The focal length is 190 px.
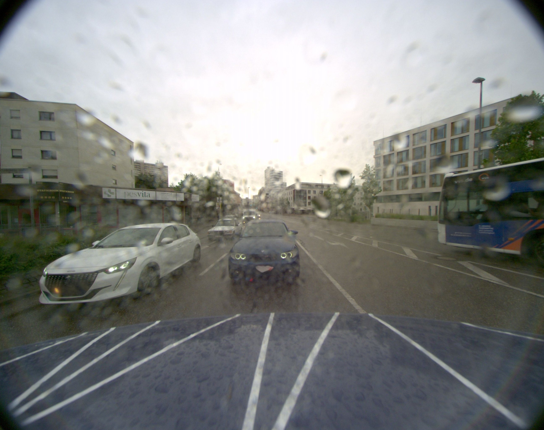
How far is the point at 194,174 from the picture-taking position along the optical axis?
4324cm

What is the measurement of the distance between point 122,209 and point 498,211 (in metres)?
23.1

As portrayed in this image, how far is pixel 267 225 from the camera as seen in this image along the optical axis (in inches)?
246

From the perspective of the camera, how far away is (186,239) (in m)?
6.13

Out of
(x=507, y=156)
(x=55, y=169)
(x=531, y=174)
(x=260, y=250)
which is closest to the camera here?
(x=260, y=250)

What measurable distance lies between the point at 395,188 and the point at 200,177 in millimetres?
49029

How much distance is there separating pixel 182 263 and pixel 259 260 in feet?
8.75

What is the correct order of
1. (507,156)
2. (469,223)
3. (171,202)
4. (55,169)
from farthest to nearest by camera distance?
(55,169) > (171,202) > (507,156) > (469,223)

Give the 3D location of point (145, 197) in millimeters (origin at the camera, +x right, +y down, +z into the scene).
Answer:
(-11449, -1753, 17094)

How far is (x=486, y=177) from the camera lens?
19.2 feet

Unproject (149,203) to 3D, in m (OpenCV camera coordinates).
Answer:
(-12.01, -1.27, 18.58)

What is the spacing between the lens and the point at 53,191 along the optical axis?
10.4m

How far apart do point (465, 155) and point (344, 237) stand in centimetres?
4394

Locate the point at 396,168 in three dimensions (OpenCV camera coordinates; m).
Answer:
(30.23, -11.94, 46.64)

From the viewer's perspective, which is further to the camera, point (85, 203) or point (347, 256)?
point (85, 203)

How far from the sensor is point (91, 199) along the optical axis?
14.3 metres

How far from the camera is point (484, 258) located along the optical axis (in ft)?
21.5

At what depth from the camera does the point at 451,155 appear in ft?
125

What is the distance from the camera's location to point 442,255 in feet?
23.1

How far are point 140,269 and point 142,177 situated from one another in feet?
217

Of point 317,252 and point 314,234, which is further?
point 314,234

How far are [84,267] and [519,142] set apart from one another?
62.7 feet
